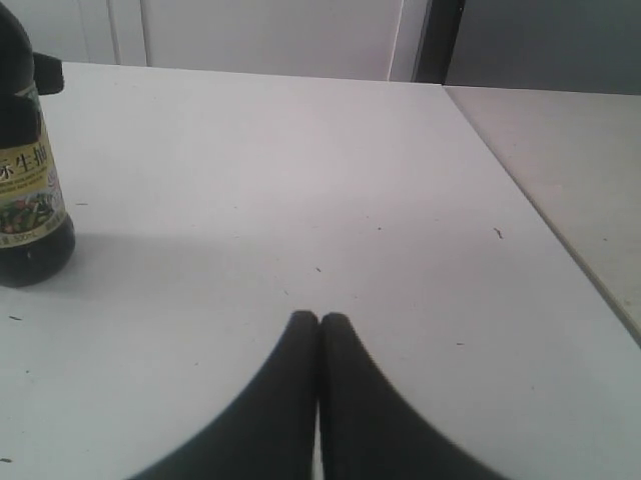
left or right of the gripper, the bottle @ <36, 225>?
left
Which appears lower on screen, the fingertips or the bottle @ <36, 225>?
the fingertips
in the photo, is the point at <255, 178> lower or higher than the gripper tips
higher
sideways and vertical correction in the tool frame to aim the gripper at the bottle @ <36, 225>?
left: 17.7 centimetres and down: 4.4 centimetres
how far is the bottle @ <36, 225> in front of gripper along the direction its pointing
19.6 centimetres
